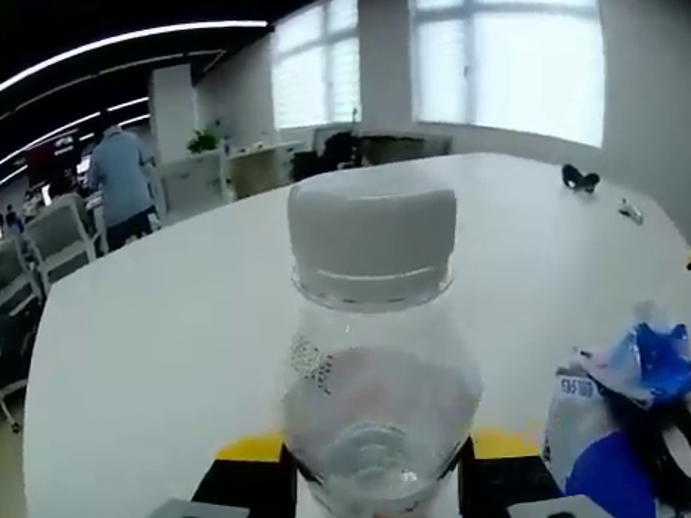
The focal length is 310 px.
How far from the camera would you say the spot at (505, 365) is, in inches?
I'd estimate 9.3 inches.
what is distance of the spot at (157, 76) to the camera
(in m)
The camera is 4.069 meters from the spot at (157, 76).
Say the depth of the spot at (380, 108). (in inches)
Approximately 116.2 inches.
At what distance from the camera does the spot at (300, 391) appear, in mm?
Close to 71 millimeters.
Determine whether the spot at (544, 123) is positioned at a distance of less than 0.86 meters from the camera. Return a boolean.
False
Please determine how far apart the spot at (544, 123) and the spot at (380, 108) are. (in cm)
Best guess: 162.3 centimeters.
